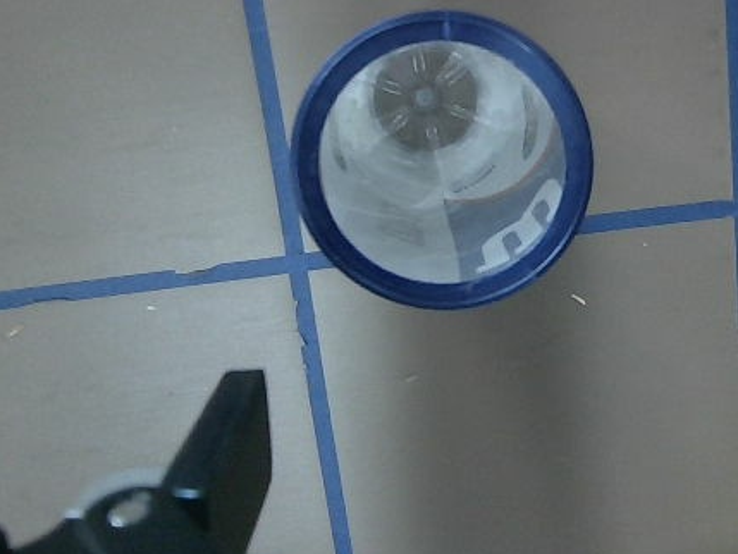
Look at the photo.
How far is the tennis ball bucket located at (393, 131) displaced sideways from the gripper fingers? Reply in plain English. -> 4.5 centimetres left to line up with the tennis ball bucket.
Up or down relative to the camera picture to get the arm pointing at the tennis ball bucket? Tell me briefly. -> Up, in its own frame.
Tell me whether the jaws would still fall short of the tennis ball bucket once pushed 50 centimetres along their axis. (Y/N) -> N.
